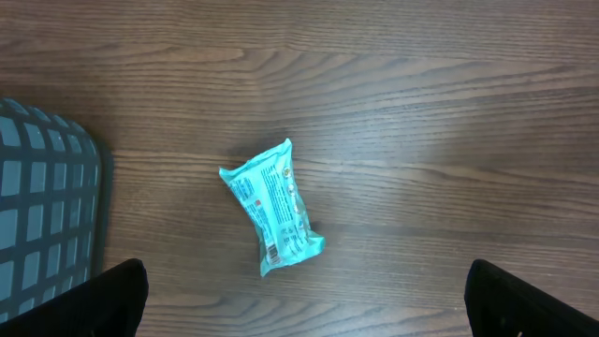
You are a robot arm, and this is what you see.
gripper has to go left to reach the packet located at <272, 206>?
Yep.
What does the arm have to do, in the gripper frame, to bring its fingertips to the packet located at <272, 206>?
Left 1.1 inches, down 3.9 inches, forward 7.7 inches.
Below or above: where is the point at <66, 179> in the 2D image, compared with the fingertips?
Above.
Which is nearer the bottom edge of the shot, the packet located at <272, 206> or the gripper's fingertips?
The gripper's fingertips.
